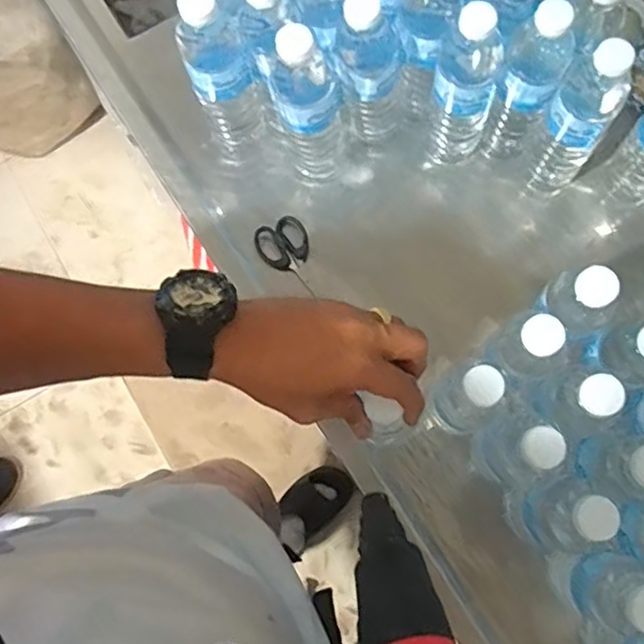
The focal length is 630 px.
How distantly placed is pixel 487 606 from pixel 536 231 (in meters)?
0.412

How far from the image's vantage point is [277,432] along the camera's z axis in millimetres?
1594

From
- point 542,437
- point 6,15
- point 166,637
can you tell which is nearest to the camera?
point 166,637

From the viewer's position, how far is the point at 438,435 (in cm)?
63.3

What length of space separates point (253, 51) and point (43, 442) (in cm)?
121.4

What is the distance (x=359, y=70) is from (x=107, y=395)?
1.167 m

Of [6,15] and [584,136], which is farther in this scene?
[6,15]

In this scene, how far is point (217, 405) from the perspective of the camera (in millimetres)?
1641

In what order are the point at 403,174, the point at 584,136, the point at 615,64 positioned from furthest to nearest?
1. the point at 403,174
2. the point at 584,136
3. the point at 615,64

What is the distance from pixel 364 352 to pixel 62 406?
1.311m

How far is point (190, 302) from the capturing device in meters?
0.404

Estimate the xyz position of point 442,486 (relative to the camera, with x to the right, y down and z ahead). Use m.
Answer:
(0.127, 0.172, 0.644)

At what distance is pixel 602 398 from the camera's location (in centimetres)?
45.1

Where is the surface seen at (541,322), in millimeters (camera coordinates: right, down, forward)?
(169, 0, 464)

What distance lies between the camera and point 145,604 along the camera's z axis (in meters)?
0.366

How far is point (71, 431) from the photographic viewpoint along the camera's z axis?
1.528 m

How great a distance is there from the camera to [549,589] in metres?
0.596

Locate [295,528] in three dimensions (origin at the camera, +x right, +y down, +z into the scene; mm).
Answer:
(-52, 448, 1374)

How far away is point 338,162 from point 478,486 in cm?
38.3

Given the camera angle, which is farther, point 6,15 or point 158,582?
point 6,15

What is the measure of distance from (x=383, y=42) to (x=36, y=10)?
0.948 metres

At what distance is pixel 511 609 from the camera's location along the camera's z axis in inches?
23.69

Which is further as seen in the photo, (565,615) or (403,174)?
(403,174)
